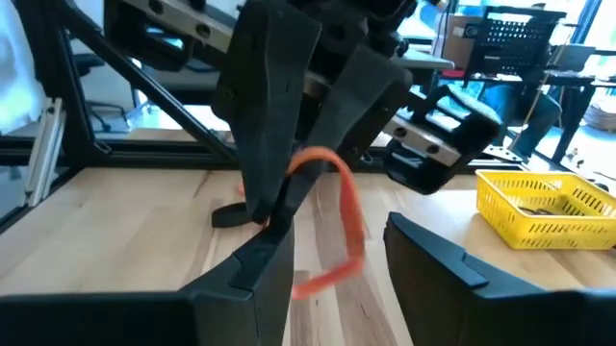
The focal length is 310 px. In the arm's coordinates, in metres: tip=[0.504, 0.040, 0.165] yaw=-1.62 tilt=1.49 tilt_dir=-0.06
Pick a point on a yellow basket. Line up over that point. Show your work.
Yellow basket: at (580, 226)
Spot straight below the gripper: below the picture
Error right in the picture ≈ 0.301 m
Error up in the picture ≈ 0.201 m
Picture right, in the arm's axes = (cos(yaw), sin(yaw)) = (cos(-1.62), sin(-1.62)) = (-0.049, -0.999)
Picture up, in the arm's axes = (-sin(yaw), cos(yaw)) = (0.999, -0.049)
Move = error right · picture right + error up · picture up = 0.301 · (-0.049, -0.999) + 0.201 · (0.999, -0.049) = (0.186, -0.311) m
Goal = tip + move = (0.504, 0.040) + (0.186, -0.311) = (0.690, -0.271) m
Distance to move = √(0.186² + (-0.311)²) = 0.362 m
Already lined up (within 0.02 m)? 0.362 ≥ 0.02, so no
